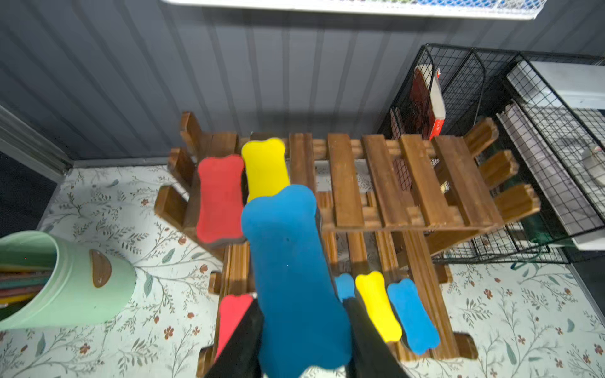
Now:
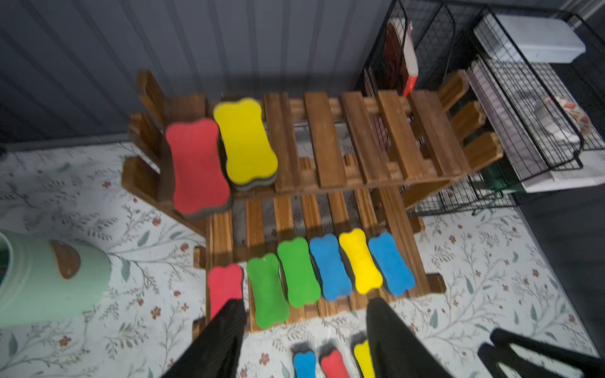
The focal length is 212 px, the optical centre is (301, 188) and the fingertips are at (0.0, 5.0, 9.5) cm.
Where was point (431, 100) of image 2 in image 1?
[457, 146]
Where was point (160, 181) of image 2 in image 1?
[188, 208]
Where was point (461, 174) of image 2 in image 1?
[492, 225]
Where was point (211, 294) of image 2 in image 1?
[221, 322]
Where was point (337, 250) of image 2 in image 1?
[352, 292]
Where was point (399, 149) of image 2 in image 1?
[421, 194]
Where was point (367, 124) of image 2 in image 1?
[388, 167]
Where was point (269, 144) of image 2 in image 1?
[288, 181]
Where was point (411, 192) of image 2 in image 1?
[437, 238]
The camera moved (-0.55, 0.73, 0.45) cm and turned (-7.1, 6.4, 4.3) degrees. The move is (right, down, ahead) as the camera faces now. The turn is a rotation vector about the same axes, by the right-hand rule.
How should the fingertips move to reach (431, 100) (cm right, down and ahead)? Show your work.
In image 1: (457, 146)
Lens distortion: small, but non-square pixels can throw off triangulation
Estimated depth ≈ 23.7 cm
Right of the camera ≈ 14.5 cm
Down from the camera ≈ -9.2 cm
Offset = (right, down, depth) - fingertips = (14.5, -9.2, 23.7) - (0.0, 5.0, 9.5) = (14.5, -14.2, 14.2) cm
Between the fingers? no
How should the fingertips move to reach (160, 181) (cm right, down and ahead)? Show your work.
In image 1: (188, 208)
Lens distortion: small, but non-square pixels can throw off triangulation
Estimated depth ≈ 16.3 cm
Right of the camera = (x - centre x) · depth / focal length = (160 - 301) · 16.3 / 212 = -10.8 cm
Down from the camera = (y - centre y) · depth / focal length = (181 - 188) · 16.3 / 212 = -0.5 cm
Offset = (right, down, depth) - fingertips = (-10.8, -0.5, 16.3) - (0.0, 5.0, 9.5) = (-10.8, -5.5, 6.8) cm
Between the fingers? no
